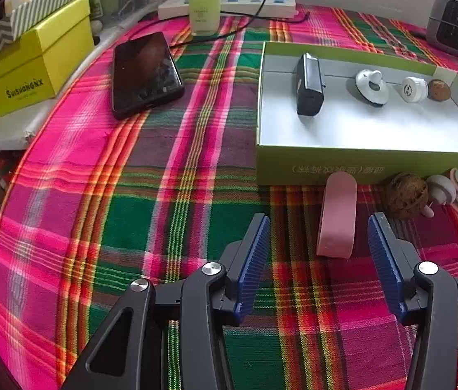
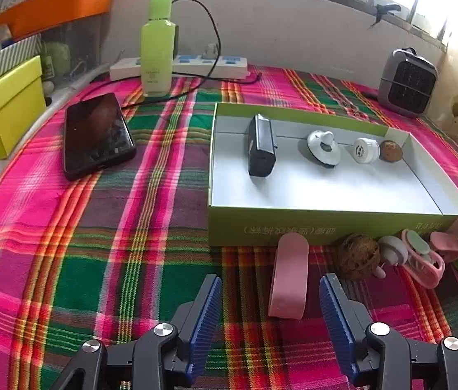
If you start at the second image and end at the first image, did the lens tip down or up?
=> down
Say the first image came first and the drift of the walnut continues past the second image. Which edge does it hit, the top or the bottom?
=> the bottom
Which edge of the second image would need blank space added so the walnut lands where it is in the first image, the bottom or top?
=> bottom
